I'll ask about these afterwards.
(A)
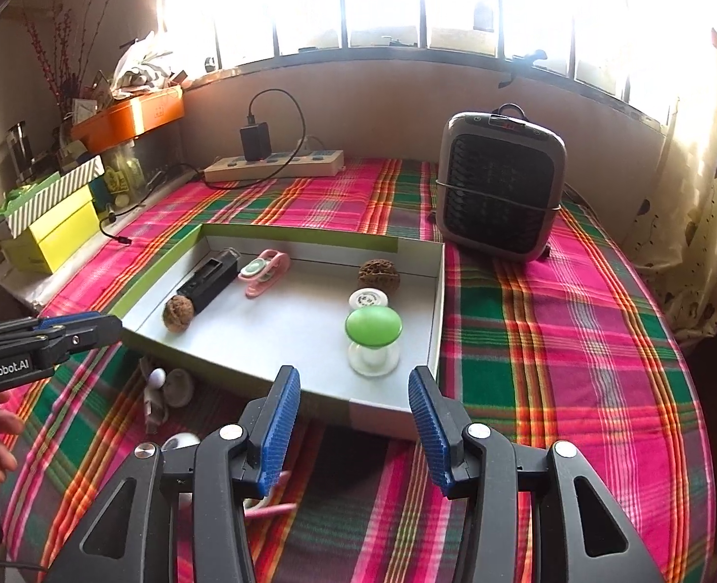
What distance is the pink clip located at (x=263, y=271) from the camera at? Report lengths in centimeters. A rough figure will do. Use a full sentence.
The pink clip located at (x=263, y=271) is at a depth of 24 cm.

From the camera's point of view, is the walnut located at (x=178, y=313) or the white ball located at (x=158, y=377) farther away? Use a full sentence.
Of the white ball located at (x=158, y=377) and the walnut located at (x=178, y=313), the more distant from the viewpoint is the walnut.

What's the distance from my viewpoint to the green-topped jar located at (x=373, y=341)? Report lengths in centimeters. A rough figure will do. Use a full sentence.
The range from the camera to the green-topped jar located at (x=373, y=341) is 16 cm.

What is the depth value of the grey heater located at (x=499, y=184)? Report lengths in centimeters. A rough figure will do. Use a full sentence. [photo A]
The camera is separated from the grey heater located at (x=499, y=184) by 23 cm.

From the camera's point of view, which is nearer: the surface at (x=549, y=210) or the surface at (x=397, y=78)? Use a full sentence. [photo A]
Of the surface at (x=397, y=78) and the surface at (x=549, y=210), the one nearer the lens is the surface at (x=549, y=210).

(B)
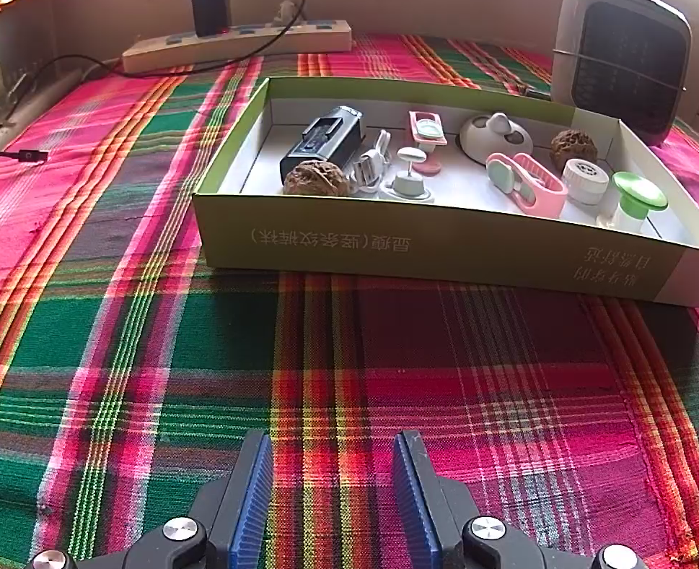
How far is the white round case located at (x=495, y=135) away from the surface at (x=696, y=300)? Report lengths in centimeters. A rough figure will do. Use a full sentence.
The surface at (x=696, y=300) lies at a distance from the white round case located at (x=495, y=135) of about 14 cm.

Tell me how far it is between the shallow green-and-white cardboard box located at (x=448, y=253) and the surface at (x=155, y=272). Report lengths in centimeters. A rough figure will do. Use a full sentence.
The shallow green-and-white cardboard box located at (x=448, y=253) and the surface at (x=155, y=272) sit about 12 cm from each other.

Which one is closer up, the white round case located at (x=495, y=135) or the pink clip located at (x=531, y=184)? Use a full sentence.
In the comparison between the white round case located at (x=495, y=135) and the pink clip located at (x=531, y=184), the closer to the camera is the pink clip.

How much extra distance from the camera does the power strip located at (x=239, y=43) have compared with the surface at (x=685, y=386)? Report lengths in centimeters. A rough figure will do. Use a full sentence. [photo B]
The offset in depth of the power strip located at (x=239, y=43) relative to the surface at (x=685, y=386) is 28 cm.

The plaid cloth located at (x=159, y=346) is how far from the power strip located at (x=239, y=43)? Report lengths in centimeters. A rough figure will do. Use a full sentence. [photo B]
The plaid cloth located at (x=159, y=346) lies at a distance from the power strip located at (x=239, y=43) of about 39 cm.

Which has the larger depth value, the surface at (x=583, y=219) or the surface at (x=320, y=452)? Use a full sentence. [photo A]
Between the surface at (x=583, y=219) and the surface at (x=320, y=452), the more distant from the lens is the surface at (x=583, y=219).

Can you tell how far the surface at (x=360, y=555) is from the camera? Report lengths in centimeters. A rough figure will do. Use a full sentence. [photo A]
From the look of it, the surface at (x=360, y=555) is 10 cm from the camera.

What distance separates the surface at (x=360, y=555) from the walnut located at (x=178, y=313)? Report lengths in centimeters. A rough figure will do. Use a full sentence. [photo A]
The Euclidean distance from the surface at (x=360, y=555) to the walnut located at (x=178, y=313) measures 20 cm.

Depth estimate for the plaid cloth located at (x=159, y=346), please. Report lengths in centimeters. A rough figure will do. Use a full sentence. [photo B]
Looking through the camera, the plaid cloth located at (x=159, y=346) is about 15 cm away.

